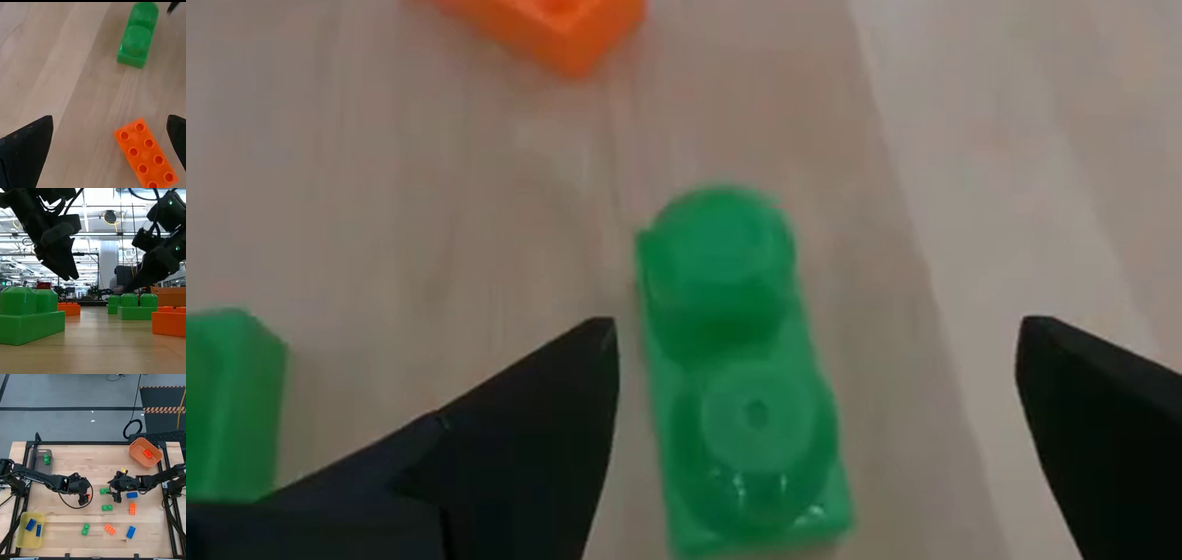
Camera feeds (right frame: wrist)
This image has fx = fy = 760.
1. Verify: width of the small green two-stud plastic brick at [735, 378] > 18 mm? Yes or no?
yes
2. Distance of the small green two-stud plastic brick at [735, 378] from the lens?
around 117 mm
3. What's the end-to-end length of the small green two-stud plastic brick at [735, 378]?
around 61 mm
